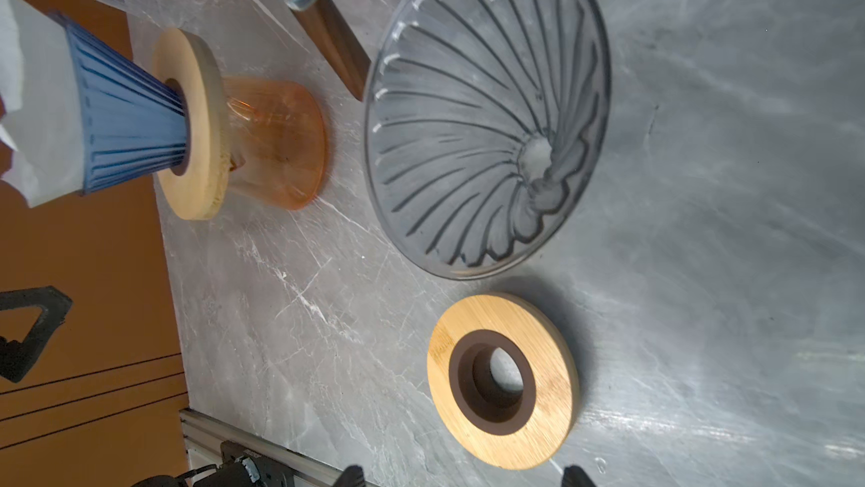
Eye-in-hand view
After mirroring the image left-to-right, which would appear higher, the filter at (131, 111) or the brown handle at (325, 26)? The brown handle.
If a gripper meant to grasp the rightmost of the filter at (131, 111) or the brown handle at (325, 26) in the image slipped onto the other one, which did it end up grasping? The filter.
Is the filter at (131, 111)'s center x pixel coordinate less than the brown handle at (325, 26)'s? Yes.
